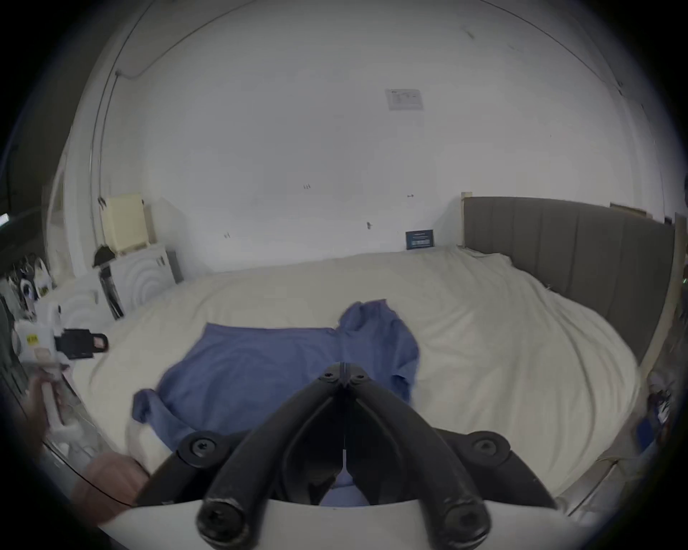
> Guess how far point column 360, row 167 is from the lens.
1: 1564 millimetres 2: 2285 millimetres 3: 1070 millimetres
3
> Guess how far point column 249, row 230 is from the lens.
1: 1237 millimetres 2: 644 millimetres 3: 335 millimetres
1
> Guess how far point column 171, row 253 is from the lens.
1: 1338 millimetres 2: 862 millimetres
1
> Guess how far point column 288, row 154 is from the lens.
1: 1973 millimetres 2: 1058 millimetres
2
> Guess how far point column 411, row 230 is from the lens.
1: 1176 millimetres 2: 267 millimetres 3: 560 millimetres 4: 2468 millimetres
1
